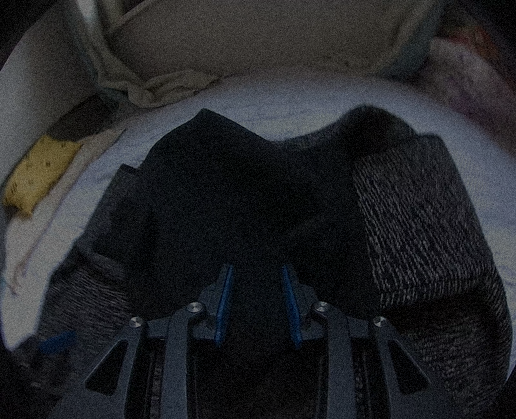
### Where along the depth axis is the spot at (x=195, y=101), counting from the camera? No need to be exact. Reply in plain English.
In camera coordinates, the spot at (x=195, y=101) has a depth of 48cm.

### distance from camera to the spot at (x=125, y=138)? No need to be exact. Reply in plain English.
The distance from the camera to the spot at (x=125, y=138) is 47cm.

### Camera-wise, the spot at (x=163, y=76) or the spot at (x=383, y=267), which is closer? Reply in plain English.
Of the spot at (x=163, y=76) and the spot at (x=383, y=267), nearest the camera position is the spot at (x=383, y=267).

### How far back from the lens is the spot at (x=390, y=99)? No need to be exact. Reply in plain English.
The camera is separated from the spot at (x=390, y=99) by 27cm.

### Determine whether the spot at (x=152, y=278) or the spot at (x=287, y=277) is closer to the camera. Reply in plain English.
Comparing the spot at (x=152, y=278) with the spot at (x=287, y=277), the nearer to the camera is the spot at (x=287, y=277).

